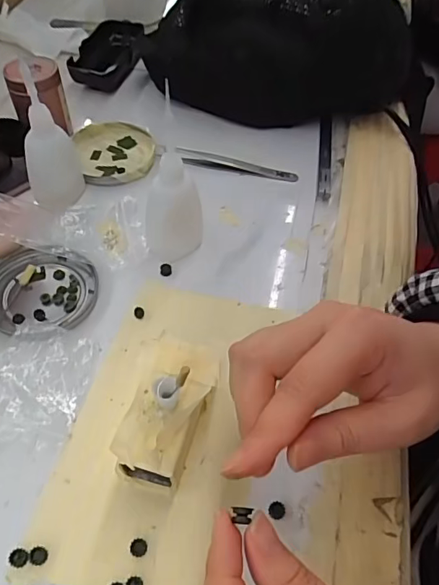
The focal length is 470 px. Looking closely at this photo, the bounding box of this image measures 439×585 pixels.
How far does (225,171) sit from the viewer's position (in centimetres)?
42.9

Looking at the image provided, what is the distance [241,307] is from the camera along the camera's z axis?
0.34 m

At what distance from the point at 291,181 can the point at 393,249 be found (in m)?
0.11

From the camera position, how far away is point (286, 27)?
1.443 feet

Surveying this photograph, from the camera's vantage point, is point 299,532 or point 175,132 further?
point 175,132

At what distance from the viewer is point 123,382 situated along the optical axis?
11.69 inches

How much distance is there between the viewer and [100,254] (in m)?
0.36

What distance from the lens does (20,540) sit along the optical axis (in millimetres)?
237

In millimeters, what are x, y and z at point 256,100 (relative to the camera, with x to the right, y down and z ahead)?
(38, -194, 493)

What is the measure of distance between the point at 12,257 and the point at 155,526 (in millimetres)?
221

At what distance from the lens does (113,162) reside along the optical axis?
0.43 m

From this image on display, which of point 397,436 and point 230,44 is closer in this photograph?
point 397,436

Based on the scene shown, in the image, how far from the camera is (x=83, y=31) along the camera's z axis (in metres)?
0.55

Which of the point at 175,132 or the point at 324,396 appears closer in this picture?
the point at 324,396

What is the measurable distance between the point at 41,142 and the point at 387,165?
296mm

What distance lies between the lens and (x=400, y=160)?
442 millimetres

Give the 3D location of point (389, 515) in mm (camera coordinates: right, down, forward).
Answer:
(94, 123, 252)

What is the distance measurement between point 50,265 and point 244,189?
0.18 meters

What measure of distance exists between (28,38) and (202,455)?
52.4 centimetres

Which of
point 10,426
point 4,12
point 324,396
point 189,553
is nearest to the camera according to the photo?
point 324,396

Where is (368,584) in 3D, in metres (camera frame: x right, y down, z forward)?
(0.076, 0.150, 0.232)

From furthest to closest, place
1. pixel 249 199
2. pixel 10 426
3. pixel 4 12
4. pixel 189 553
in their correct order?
pixel 4 12 → pixel 249 199 → pixel 10 426 → pixel 189 553

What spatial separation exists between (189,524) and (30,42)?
54.9 centimetres
